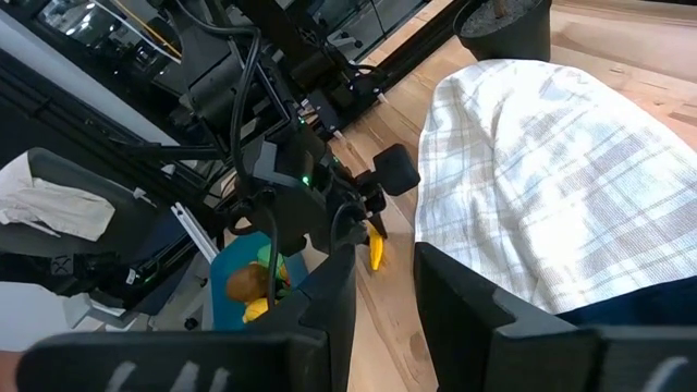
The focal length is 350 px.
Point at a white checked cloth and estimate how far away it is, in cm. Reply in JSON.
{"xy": [558, 206], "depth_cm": 33.6}
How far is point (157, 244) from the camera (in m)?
1.645
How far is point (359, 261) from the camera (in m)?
0.465
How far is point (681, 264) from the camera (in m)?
0.253
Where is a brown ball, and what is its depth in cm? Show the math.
Pixel: (247, 282)
Endpoints: (246, 267), (246, 302)
Span in the image = 302 - 267 = 35 px
Real span ≈ 4.6 cm
Depth = focal length * real span / span in the image = 350 * 4.6 / 35 = 46.0 cm
